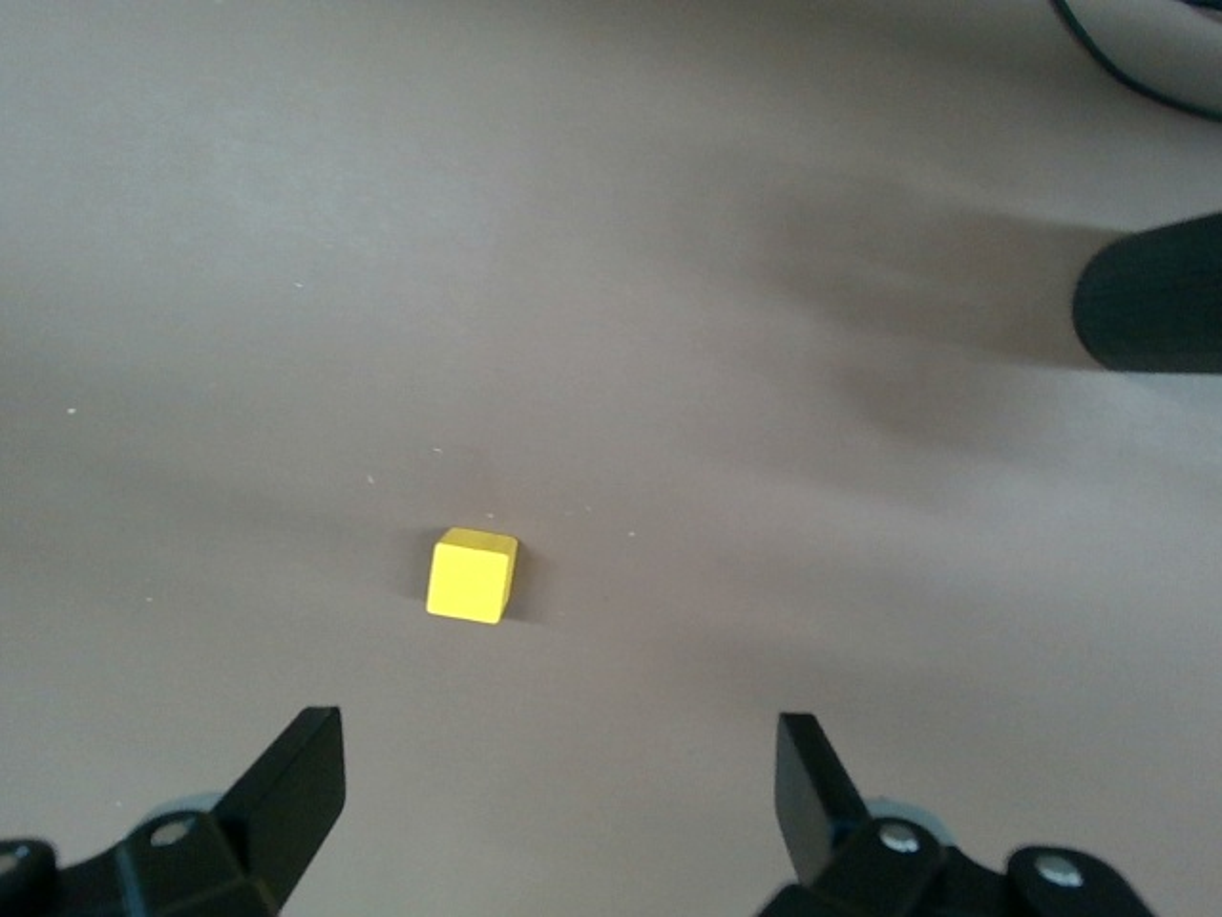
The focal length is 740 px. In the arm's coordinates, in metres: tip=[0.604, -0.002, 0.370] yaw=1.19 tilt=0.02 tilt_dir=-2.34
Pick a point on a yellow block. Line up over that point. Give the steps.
Yellow block: at (472, 562)
Going straight down, the gripper lands at: (605, 488)
Offset right in the image ≈ -0.088 m
Offset up in the image ≈ -0.042 m
Image right, in the arm's axes = (cos(yaw), sin(yaw)) = (cos(1.19), sin(1.19)) = (0.372, 0.928)
Image up, in the arm's axes = (-sin(yaw), cos(yaw)) = (-0.928, 0.372)
Move = offset right * image right + offset up * image up = -0.088 * (0.372, 0.928) + (-0.042) * (-0.928, 0.372) = (0.006, -0.097) m
New position = tip + move = (0.604, -0.002) + (0.006, -0.097) = (0.610, -0.099) m
Distance to move = sqrt(0.006^2 + (-0.097)^2) = 0.097 m
Lined up before the move (within 0.02 m)? 0.097 >= 0.02, so no
